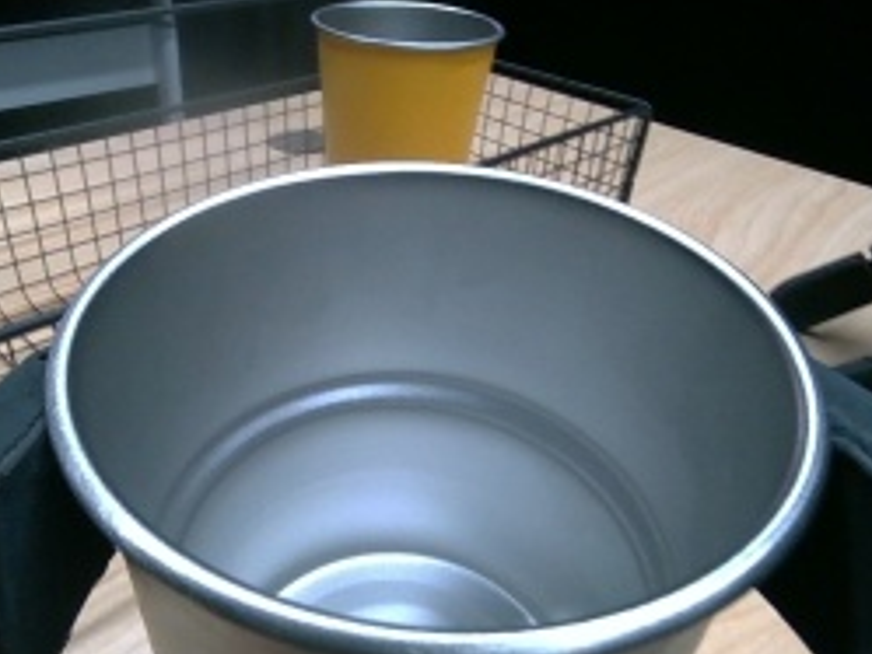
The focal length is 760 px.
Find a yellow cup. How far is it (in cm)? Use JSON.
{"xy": [404, 50], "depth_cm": 30.4}
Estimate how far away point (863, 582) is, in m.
0.066
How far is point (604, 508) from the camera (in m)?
0.106
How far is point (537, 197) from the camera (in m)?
0.098
